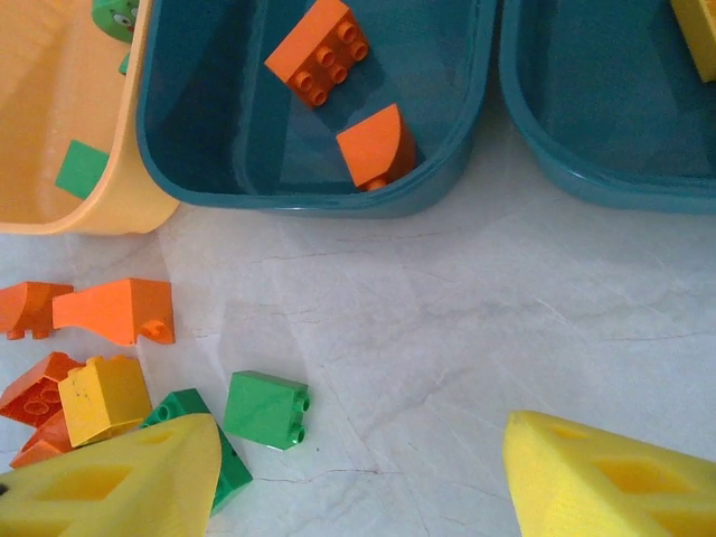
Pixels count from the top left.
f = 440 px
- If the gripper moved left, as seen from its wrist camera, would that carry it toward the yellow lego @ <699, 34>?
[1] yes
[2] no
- [2] no
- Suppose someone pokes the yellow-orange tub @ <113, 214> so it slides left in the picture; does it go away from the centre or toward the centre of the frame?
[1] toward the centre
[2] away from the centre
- [2] away from the centre
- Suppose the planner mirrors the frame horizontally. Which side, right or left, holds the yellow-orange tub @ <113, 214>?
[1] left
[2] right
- [2] right
